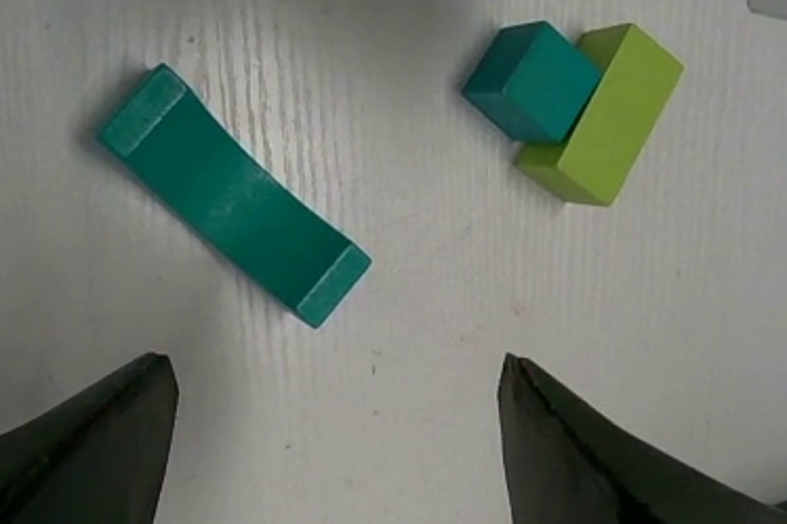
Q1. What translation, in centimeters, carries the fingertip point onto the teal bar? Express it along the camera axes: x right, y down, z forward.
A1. -4.4, -5.4, 5.4

